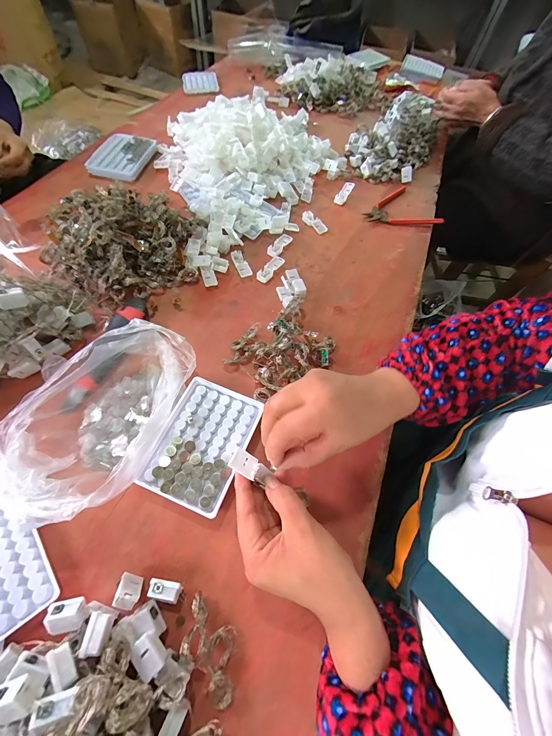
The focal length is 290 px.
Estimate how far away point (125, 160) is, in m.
0.579
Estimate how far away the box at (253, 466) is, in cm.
27.4
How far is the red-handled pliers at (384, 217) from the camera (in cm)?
56.4
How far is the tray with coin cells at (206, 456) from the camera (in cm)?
32.7
